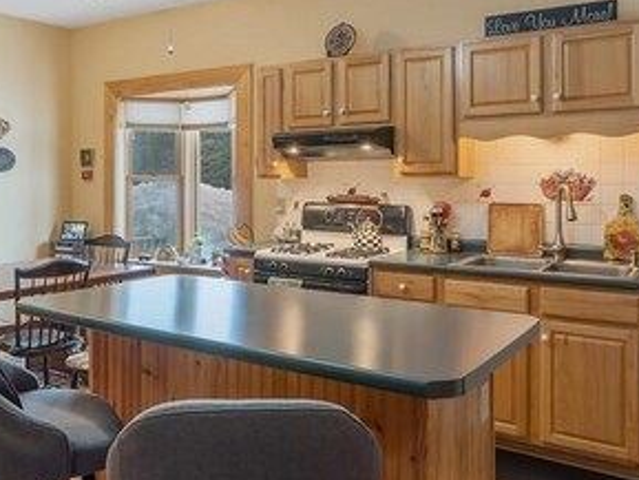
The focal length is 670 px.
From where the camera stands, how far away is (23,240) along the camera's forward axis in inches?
220

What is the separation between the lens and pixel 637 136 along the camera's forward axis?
360 centimetres

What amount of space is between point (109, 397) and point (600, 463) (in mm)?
2282

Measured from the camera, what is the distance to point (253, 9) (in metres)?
4.74

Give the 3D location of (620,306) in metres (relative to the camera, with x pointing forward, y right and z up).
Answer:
(3.15, 1.31, -0.28)

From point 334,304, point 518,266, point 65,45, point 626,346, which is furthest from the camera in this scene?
point 65,45

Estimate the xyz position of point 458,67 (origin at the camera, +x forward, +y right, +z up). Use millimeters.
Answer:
(3754, 762, 972)

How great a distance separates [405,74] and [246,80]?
1.38 m

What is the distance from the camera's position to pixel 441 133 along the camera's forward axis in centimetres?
384

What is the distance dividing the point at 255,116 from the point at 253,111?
0.24 ft

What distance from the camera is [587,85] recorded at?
3.41 m

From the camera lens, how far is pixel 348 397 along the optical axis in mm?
1927

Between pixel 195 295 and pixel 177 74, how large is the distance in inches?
125

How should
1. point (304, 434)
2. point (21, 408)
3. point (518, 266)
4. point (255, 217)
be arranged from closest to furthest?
point (304, 434) < point (21, 408) < point (518, 266) < point (255, 217)

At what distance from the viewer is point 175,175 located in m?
5.68

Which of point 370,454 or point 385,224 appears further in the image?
point 385,224

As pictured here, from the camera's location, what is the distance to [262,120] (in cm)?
446

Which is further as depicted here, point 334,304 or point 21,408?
point 334,304

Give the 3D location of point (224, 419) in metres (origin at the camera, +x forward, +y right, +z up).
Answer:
(1.17, -0.17, -0.31)

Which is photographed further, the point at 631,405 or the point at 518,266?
the point at 518,266

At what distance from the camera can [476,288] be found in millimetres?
3436

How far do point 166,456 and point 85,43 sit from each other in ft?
17.5

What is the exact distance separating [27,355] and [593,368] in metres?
2.77
